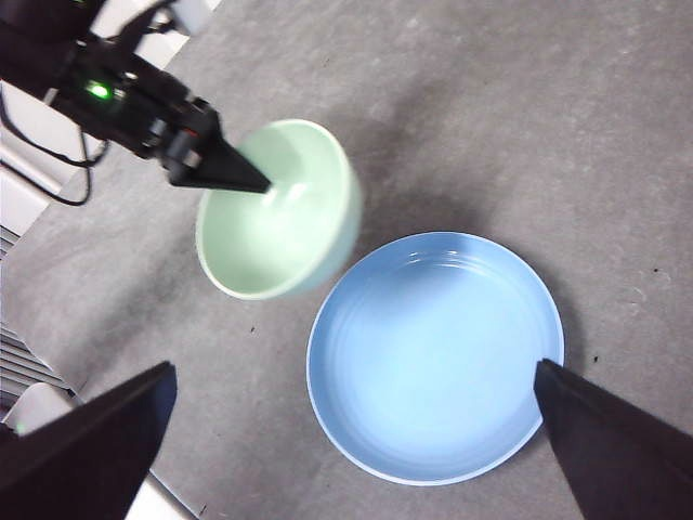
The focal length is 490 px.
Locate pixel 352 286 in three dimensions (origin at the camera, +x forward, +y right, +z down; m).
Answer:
(0.423, -0.002, 0.024)

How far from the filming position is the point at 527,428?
31.9 centimetres

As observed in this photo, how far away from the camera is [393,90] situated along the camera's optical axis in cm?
56.2

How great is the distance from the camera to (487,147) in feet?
1.536

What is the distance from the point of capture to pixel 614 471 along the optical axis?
0.091 m

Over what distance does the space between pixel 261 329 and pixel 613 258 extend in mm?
309

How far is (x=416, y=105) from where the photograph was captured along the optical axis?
535 millimetres

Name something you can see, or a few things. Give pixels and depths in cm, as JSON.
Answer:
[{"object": "bowl", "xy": [276, 217], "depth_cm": 42.5}, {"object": "plate", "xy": [433, 356], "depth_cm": 38.4}]

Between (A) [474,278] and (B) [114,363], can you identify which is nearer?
(A) [474,278]

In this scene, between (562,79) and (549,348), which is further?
(562,79)

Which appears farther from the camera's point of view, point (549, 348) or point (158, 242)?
point (158, 242)

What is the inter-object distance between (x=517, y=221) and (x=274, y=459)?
0.283 m

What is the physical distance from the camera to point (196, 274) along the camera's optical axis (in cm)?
54.2

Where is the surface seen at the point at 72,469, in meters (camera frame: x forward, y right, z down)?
(0.085, -0.049, 0.037)

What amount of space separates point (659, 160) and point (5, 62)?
0.472 m

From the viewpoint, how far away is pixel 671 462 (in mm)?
76

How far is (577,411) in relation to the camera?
0.101m

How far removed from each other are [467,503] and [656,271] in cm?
21.2
